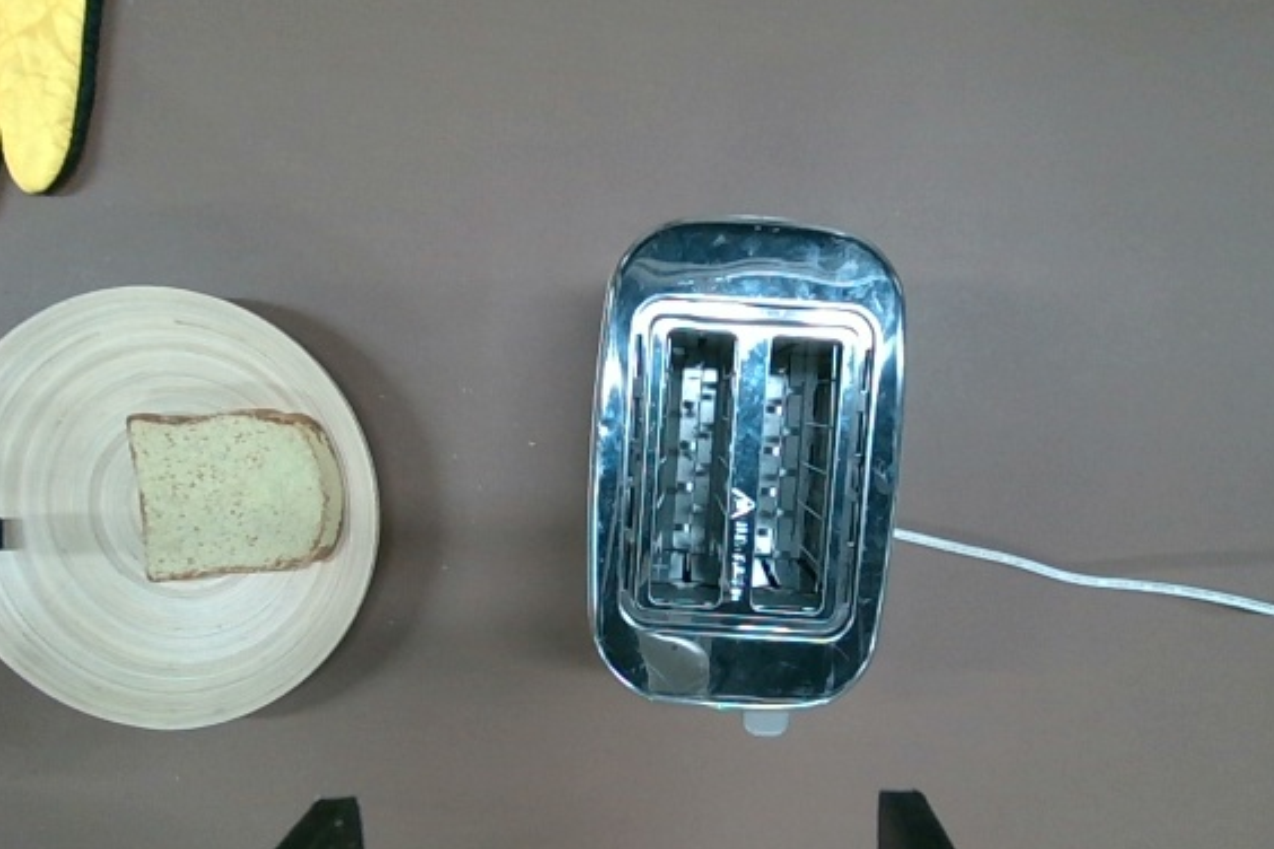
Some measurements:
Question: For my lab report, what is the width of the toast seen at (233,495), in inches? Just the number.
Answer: 5.5

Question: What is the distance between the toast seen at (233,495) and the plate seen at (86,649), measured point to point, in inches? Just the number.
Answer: 6.2

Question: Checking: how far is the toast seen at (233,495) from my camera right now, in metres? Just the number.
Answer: 0.595

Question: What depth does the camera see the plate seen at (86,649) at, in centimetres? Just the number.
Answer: 61.2

